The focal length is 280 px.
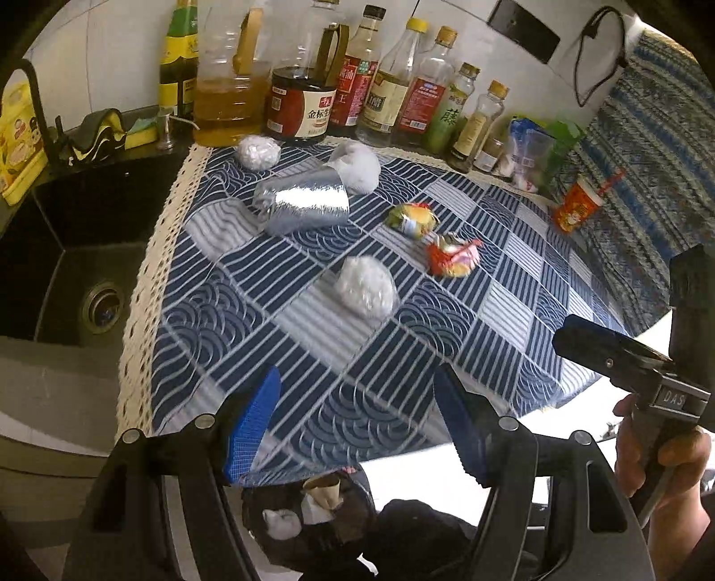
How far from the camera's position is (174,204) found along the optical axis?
0.250 metres

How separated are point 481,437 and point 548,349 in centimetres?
30.8

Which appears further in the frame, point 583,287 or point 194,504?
point 583,287

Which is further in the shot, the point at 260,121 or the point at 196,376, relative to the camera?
the point at 260,121

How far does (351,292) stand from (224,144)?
30.9cm

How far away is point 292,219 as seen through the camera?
247 mm

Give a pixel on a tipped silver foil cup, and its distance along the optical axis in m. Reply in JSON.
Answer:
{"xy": [304, 204], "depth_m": 0.244}

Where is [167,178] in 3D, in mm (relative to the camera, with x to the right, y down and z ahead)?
(-301, -189, 326)

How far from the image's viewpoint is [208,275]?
222 millimetres

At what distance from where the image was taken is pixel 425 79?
347mm

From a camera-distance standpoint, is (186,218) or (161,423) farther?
(186,218)

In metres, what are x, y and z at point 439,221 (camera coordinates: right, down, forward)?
(0.110, -0.105, 0.355)

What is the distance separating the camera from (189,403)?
0.161 meters

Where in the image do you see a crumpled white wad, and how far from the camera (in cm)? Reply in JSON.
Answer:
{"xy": [368, 287], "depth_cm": 22.3}

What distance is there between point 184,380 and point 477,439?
19.4cm

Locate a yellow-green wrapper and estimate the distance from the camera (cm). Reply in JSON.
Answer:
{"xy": [411, 218], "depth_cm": 30.5}

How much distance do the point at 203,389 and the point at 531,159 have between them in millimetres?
706

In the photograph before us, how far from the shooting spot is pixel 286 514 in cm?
42.8

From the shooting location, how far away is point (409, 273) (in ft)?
0.948

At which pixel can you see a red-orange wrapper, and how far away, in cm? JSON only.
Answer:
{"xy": [452, 256], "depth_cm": 27.4}

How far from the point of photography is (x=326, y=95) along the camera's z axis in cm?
31.2
